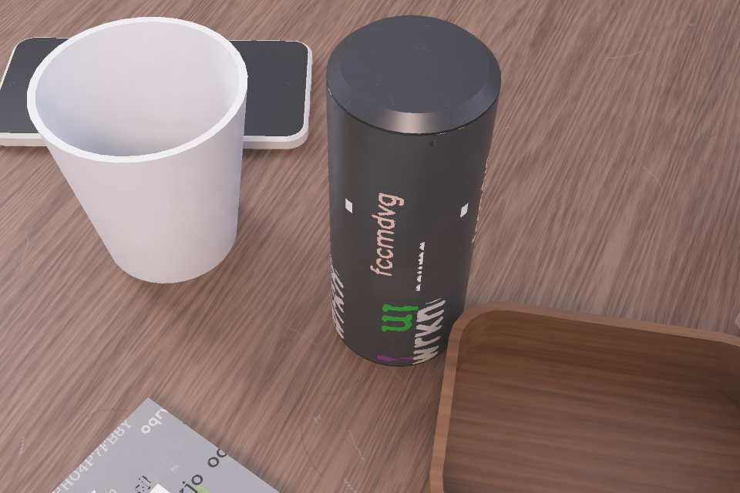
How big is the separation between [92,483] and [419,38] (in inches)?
7.41

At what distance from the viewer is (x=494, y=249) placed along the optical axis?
0.406 meters

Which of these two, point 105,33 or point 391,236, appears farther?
point 105,33

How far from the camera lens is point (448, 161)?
0.277 m

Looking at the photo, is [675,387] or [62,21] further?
[62,21]

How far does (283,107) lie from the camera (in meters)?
0.448

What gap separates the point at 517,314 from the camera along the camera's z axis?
0.346 metres

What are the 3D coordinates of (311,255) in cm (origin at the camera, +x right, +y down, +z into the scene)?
(-2.5, 0.4, 40.2)

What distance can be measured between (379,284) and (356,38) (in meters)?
0.086

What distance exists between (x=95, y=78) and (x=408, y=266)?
0.155 m

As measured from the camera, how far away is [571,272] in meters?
0.399

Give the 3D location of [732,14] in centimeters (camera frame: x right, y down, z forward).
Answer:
(20.0, -12.8, 51.4)

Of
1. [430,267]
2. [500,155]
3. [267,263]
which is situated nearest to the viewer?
[430,267]

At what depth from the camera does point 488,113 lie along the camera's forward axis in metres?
0.274

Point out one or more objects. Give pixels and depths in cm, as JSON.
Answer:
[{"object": "cup", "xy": [146, 112], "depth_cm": 39.4}]

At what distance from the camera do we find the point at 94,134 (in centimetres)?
38.3

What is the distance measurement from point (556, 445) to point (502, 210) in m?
0.118

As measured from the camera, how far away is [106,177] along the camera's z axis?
32.6 centimetres
